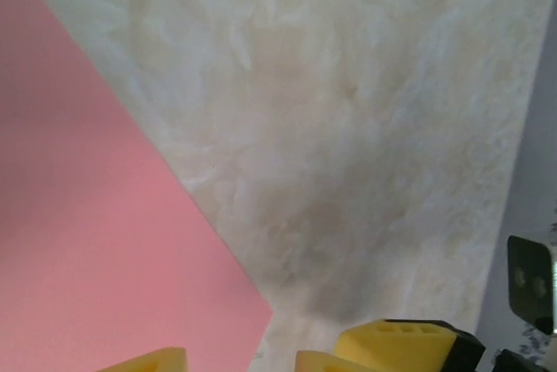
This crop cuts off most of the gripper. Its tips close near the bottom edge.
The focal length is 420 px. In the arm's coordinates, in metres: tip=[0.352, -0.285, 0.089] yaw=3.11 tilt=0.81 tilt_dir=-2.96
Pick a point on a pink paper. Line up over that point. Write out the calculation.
Pink paper: at (63, 258)
Where the gripper would land: (86, 269)
Error right in the image: about -0.008 m
Error up in the image: about 0.007 m
Image right, in the arm's axes = (cos(yaw), sin(yaw)) = (cos(3.11), sin(3.11)) = (-1.000, 0.032)
Image up, in the arm's axes = (-sin(yaw), cos(yaw)) = (-0.032, -1.000)
Move = error right * image right + error up * image up = -0.008 * (-1.000, 0.032) + 0.007 * (-0.032, -1.000) = (0.008, -0.007) m
Goal = tip + move = (0.352, -0.285) + (0.008, -0.007) = (0.360, -0.292) m
Length of the move = sqrt(0.008^2 + (-0.007)^2) = 0.011 m
Lined up already (within 0.02 m)? 0.011 < 0.02, so yes
